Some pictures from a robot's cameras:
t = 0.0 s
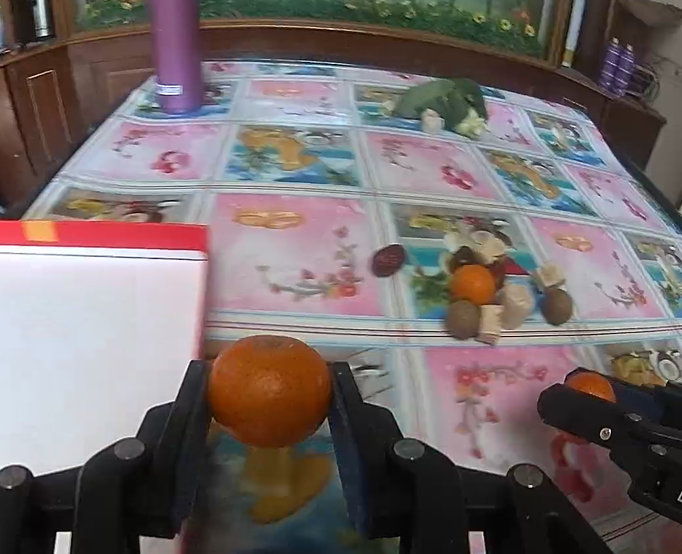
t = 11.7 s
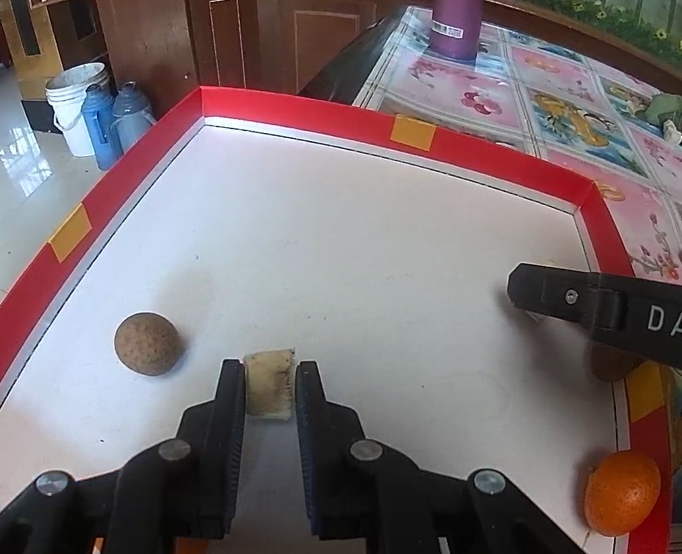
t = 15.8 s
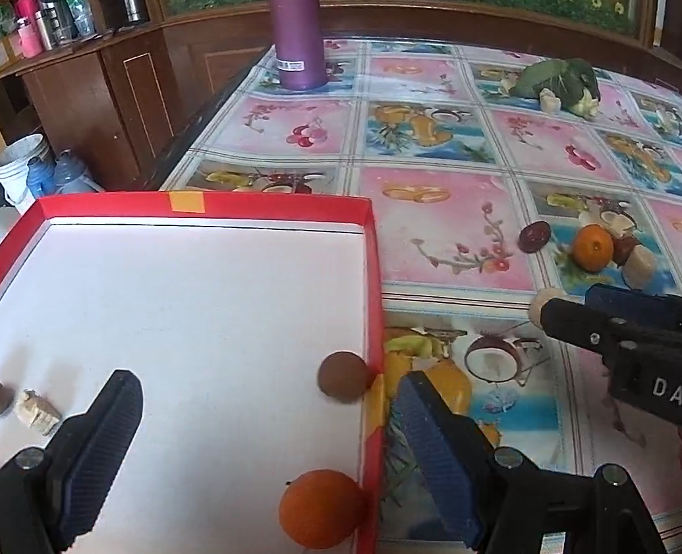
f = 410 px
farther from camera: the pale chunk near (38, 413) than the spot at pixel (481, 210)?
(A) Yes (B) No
(B)
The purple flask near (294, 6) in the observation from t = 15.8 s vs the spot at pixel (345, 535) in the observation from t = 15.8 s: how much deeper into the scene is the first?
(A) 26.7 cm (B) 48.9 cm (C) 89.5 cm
(A)
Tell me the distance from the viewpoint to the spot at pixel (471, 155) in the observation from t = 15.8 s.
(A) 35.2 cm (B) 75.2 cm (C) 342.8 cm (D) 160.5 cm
(A)
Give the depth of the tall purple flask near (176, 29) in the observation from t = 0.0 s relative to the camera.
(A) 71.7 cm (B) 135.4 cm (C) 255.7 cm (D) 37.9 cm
(D)
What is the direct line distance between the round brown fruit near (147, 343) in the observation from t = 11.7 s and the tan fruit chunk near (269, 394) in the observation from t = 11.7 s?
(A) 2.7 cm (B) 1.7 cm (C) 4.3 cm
(C)
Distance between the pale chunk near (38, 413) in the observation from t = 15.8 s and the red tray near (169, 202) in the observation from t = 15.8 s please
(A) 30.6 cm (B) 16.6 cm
(B)
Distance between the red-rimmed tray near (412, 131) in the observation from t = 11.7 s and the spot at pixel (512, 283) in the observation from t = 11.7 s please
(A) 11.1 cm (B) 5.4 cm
(A)
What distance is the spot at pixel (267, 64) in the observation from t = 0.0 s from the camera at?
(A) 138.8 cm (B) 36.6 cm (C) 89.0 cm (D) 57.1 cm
(D)
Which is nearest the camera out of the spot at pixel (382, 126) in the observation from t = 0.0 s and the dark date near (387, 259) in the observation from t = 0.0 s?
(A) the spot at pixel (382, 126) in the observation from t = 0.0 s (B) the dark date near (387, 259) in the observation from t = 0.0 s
(B)
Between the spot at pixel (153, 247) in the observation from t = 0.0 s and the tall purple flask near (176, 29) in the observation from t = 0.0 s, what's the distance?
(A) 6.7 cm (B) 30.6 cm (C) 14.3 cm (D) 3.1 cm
(B)
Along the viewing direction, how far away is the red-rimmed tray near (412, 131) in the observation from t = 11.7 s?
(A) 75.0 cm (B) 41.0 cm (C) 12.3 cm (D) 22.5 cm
(D)
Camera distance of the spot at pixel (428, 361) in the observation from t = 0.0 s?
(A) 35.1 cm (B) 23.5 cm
(B)
